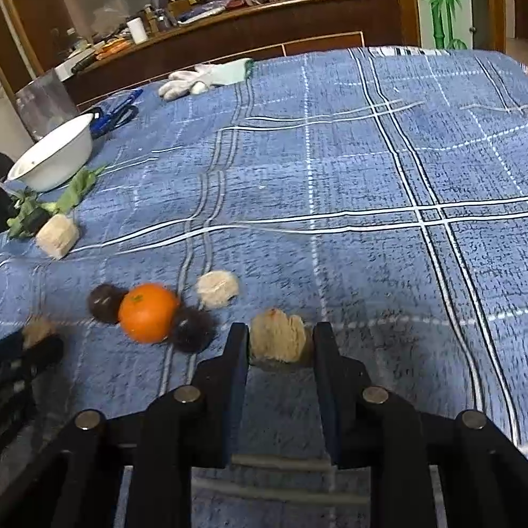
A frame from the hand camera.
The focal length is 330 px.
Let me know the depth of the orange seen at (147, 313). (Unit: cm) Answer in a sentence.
Looking through the camera, the orange seen at (147, 313) is about 16.5 centimeters away.
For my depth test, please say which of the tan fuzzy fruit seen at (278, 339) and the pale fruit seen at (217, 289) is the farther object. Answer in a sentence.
Of the two, the tan fuzzy fruit seen at (278, 339) and the pale fruit seen at (217, 289), the farther is the pale fruit.
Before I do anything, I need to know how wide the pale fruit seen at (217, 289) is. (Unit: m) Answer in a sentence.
The width across the pale fruit seen at (217, 289) works out to 0.025 meters.
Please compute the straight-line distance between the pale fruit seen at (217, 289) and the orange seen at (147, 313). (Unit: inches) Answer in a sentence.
The vector from the pale fruit seen at (217, 289) to the orange seen at (147, 313) has a length of 1.6 inches.
